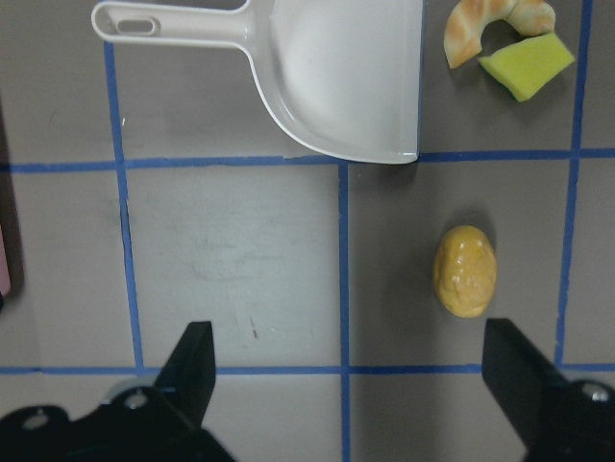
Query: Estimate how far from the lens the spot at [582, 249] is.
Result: roughly 475 millimeters
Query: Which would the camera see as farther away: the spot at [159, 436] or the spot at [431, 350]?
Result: the spot at [431, 350]
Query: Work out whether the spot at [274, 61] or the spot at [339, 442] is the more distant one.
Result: the spot at [339, 442]
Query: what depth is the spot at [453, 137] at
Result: roughly 470 millimeters
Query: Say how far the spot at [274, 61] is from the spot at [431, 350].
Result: roughly 348 millimeters
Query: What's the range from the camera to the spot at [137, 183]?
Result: roughly 490 millimeters
